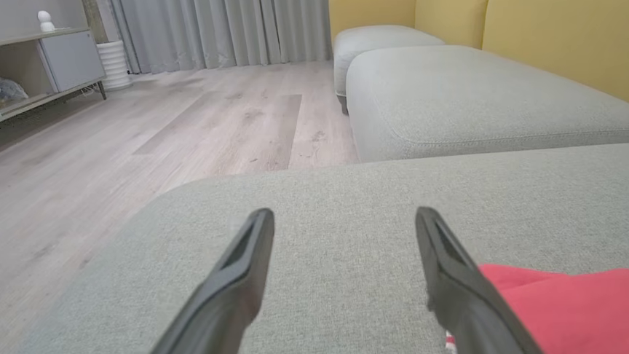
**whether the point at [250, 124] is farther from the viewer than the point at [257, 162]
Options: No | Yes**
Yes

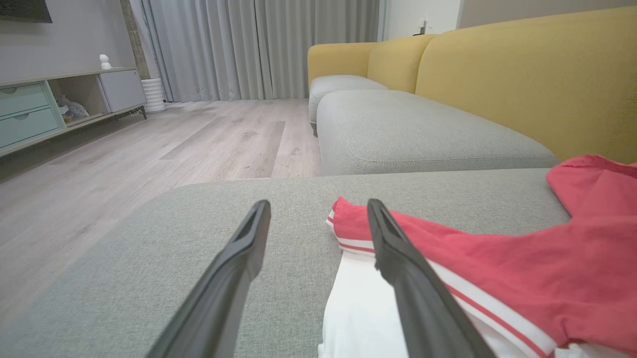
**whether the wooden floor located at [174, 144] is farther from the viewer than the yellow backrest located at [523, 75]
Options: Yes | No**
Yes

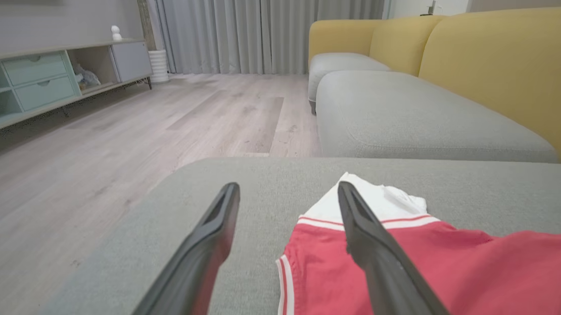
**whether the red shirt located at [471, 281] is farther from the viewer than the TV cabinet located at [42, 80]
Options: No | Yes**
No

